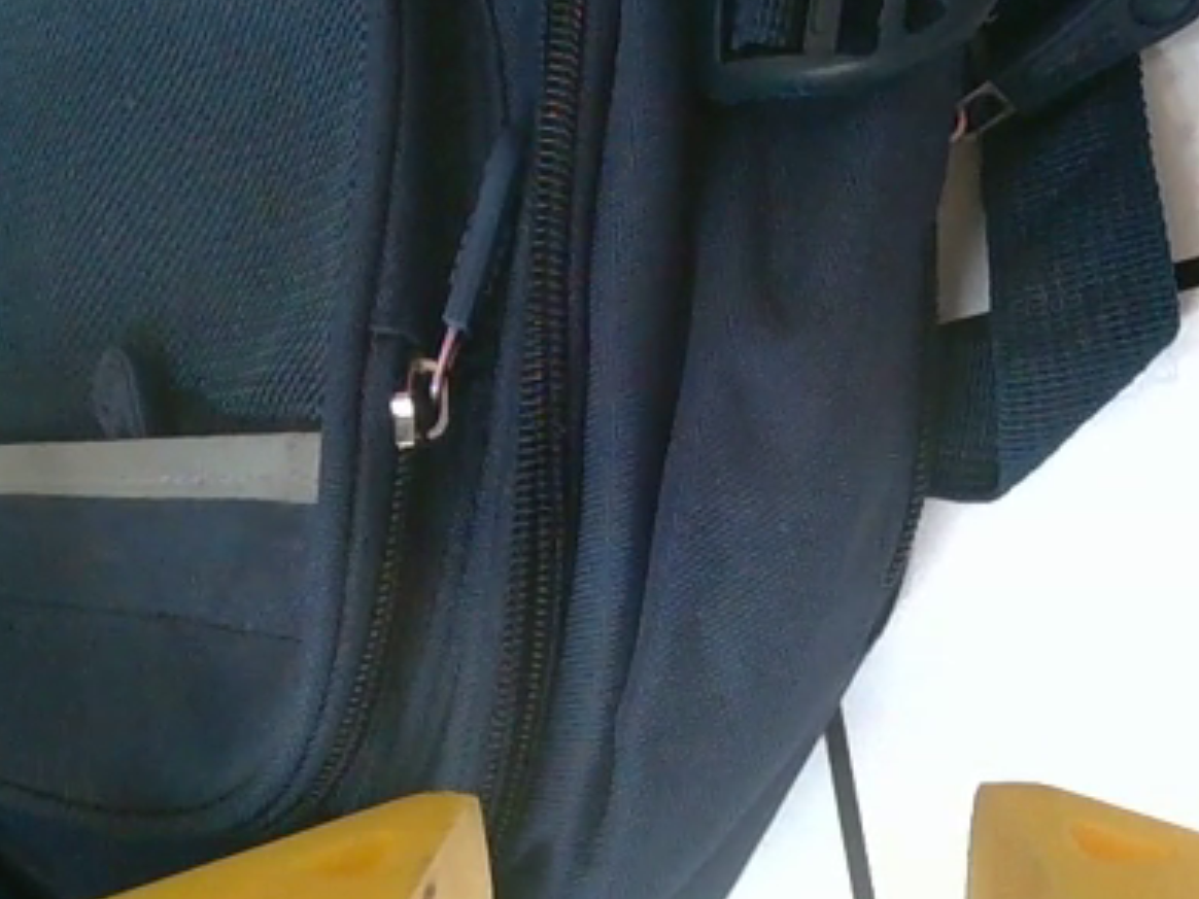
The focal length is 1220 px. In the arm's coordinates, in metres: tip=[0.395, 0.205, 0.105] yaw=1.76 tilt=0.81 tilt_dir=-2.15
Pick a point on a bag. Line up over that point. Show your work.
Bag: at (397, 88)
Spot straight below the gripper: (1135, 681)
Error right in the picture ≈ -0.073 m
Error up in the picture ≈ 0.082 m
Picture right, in the arm's axes = (cos(yaw), sin(yaw)) = (cos(1.76), sin(1.76)) = (-0.188, 0.982)
Picture up, in the arm's axes = (-sin(yaw), cos(yaw)) = (-0.982, -0.188)
Move = error right × picture right + error up × picture up = -0.073 × (-0.188, 0.982) + 0.082 × (-0.982, -0.188) = (-0.067, -0.087) m
Goal = tip + move = (0.395, 0.205) + (-0.067, -0.087) = (0.328, 0.118) m
Distance to move = √((-0.067)² + (-0.087)²) = 0.110 m
Lined up already (within 0.02 m)? 0.110 ≥ 0.02, so no
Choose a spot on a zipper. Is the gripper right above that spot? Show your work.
Zipper: at (539, 526)
Spot straight below the gripper: (1135, 681)
Error right in the picture ≈ -0.056 m
Error up in the picture ≈ 0.023 m
Picture right, in the arm's axes = (cos(yaw), sin(yaw)) = (cos(1.76), sin(1.76)) = (-0.188, 0.982)
Picture up, in the arm's axes = (-sin(yaw), cos(yaw)) = (-0.982, -0.188)
Move = error right × picture right + error up × picture up = -0.056 × (-0.188, 0.982) + 0.023 × (-0.982, -0.188) = (-0.012, -0.059) m
Goal = tip + move = (0.395, 0.205) + (-0.012, -0.059) = (0.383, 0.146) m
Distance to move = √((-0.012)² + (-0.059)²) = 0.060 m
Lined up (within 0.02 m)? 0.060 ≥ 0.02, so no
